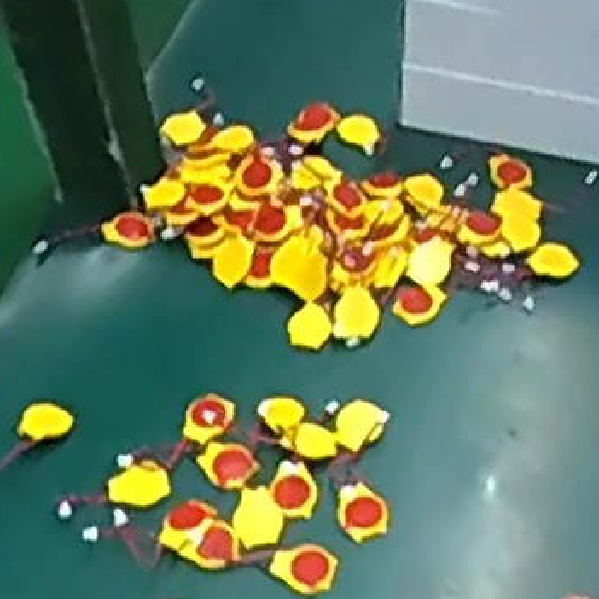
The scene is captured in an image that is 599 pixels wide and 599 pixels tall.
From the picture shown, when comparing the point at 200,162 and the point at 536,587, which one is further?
the point at 200,162

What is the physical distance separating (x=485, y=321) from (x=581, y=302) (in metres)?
0.048

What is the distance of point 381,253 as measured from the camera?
22.68 inches

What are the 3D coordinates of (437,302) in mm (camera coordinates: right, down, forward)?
(66, 2, 565)

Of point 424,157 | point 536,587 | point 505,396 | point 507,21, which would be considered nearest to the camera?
point 536,587

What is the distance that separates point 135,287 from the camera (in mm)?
586

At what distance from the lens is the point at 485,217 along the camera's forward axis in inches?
23.41

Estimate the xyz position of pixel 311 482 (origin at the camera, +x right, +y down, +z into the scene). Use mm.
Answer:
(5, 76, 498)

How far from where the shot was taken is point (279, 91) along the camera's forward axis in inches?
29.26

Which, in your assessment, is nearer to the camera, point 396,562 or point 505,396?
point 396,562

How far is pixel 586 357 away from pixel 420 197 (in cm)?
12.4

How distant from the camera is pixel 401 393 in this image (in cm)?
53.0

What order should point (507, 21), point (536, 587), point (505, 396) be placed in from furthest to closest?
point (507, 21), point (505, 396), point (536, 587)

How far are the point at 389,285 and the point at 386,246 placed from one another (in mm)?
21

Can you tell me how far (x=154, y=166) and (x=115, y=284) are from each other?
0.069 metres

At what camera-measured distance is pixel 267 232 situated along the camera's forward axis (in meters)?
0.586

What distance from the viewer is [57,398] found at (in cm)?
54.0

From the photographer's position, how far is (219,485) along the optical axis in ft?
1.658

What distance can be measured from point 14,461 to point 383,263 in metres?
0.191

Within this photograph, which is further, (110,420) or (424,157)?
(424,157)

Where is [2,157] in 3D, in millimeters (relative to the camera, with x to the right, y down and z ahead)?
(-152, -72, 633)

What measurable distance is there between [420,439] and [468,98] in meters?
0.204

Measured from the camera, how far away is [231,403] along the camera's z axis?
0.529 m
